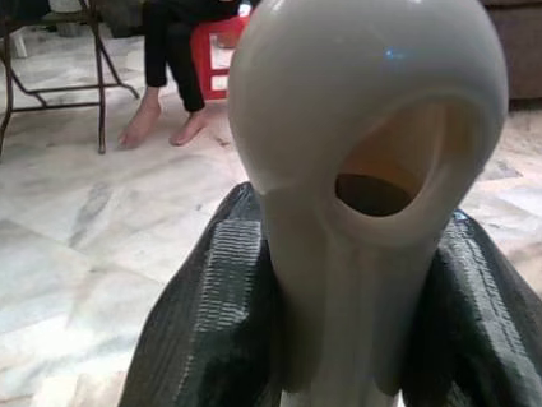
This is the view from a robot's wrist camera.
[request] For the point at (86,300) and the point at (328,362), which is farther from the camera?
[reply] The point at (86,300).
